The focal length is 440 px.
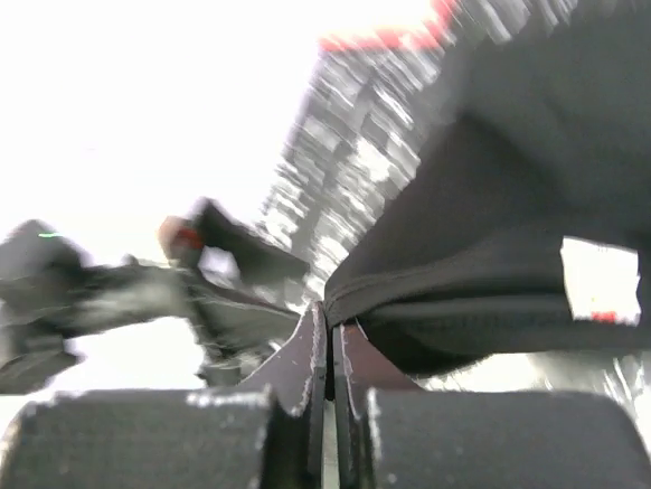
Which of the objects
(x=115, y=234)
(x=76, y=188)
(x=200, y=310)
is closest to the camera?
(x=200, y=310)

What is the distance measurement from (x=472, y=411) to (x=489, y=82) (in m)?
0.48

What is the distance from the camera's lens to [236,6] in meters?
0.72

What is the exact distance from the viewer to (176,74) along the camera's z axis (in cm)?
70.5

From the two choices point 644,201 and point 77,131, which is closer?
point 644,201

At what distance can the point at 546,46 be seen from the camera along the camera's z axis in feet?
1.40

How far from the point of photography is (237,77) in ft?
2.52

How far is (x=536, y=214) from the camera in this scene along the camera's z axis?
1.188 ft

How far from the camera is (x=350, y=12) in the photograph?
0.67m

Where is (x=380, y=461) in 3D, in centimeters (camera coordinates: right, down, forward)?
(0.4, 1.6, 3.1)

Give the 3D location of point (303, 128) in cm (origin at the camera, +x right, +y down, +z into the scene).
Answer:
(-3.6, -19.6, 74.4)

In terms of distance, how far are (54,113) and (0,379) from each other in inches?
16.67

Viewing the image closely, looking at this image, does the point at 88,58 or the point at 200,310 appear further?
the point at 88,58

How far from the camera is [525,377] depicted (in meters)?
0.44

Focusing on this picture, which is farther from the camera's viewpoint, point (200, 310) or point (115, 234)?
point (115, 234)

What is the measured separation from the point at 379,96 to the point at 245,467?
64.7cm

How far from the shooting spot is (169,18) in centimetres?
66.6

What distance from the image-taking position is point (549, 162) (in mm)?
393

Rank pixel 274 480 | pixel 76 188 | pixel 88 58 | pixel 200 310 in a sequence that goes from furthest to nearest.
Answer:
pixel 76 188 > pixel 88 58 > pixel 200 310 > pixel 274 480

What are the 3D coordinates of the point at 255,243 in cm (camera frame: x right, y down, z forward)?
(-6.6, -0.1, 41.8)

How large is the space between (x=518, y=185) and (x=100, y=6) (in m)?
0.60

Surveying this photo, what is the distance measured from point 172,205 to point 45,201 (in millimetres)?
195

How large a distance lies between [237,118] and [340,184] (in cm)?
26.2
